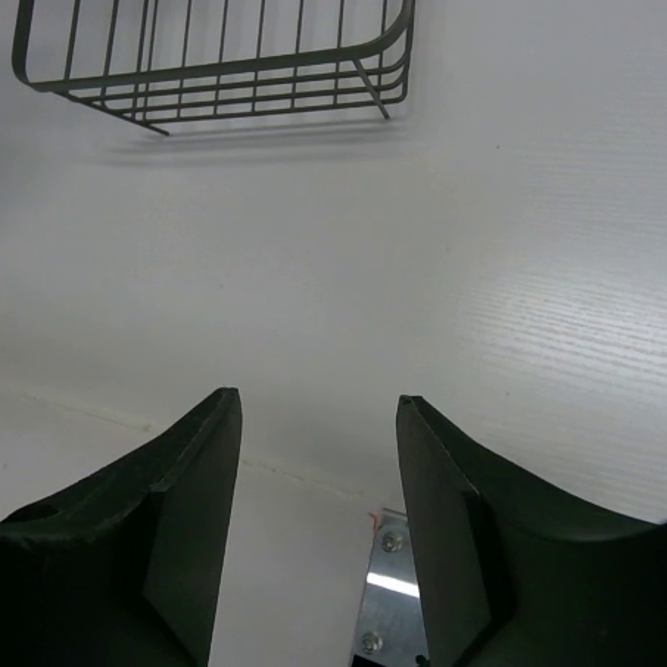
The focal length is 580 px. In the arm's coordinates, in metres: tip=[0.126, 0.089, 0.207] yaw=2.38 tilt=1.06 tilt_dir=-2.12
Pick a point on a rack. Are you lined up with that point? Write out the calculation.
Rack: at (155, 44)
Going straight down, the gripper lands at: (446, 410)
Error right in the image ≈ -0.212 m
Error up in the image ≈ 0.288 m
Image right, in the arm's axes = (cos(yaw), sin(yaw)) = (cos(2.38), sin(2.38)) = (-0.724, 0.690)
Image up, in the arm's axes = (-sin(yaw), cos(yaw)) = (-0.690, -0.724)
Move = error right × image right + error up × image up = -0.212 × (-0.724, 0.690) + 0.288 × (-0.690, -0.724) = (-0.045, -0.355) m
Target = tip + move = (0.126, 0.089) + (-0.045, -0.355) = (0.081, -0.266) m
Distance to move = √((-0.045)² + (-0.355)²) = 0.358 m
Lined up (within 0.02 m)? 0.358 ≥ 0.02, so no
